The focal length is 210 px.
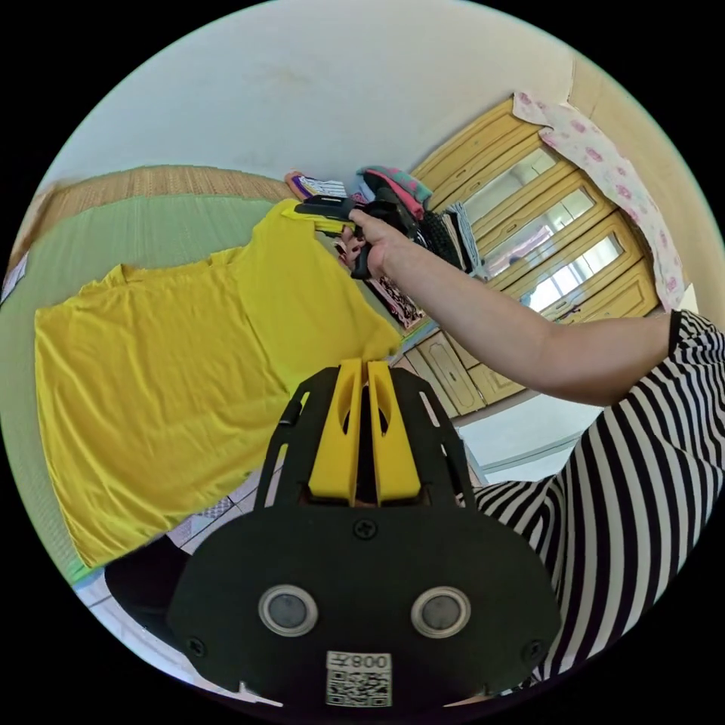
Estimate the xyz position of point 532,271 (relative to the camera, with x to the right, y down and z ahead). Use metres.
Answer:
(1.266, -0.729, 1.202)

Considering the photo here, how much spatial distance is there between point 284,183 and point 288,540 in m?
1.57

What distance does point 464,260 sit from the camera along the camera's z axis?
1.22 metres

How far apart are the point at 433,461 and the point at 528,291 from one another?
5.978ft

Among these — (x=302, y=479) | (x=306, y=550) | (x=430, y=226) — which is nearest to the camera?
(x=306, y=550)

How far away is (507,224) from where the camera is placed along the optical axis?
3.750 ft

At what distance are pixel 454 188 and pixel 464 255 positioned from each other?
61.4 cm

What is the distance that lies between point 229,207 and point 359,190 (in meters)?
0.97

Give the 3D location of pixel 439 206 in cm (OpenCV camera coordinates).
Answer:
(57.5, -125.0, 130.3)

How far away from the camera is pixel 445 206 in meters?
1.28

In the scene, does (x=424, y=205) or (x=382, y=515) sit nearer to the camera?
(x=382, y=515)

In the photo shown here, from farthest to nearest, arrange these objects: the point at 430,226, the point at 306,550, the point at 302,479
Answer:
the point at 430,226 → the point at 302,479 → the point at 306,550

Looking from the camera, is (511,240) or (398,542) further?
(511,240)

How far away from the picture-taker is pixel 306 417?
0.279 ft

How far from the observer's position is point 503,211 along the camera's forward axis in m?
1.11

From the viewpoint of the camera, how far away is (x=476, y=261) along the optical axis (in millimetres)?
1192

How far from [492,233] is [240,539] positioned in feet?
6.17

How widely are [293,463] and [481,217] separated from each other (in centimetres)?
186.2

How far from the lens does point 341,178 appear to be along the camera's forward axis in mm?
1066

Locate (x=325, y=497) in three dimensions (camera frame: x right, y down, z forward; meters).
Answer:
(-0.013, 0.042, 0.061)

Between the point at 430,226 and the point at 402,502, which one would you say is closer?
the point at 402,502

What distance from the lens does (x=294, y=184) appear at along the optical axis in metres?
0.92

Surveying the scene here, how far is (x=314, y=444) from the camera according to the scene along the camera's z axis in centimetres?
7.5
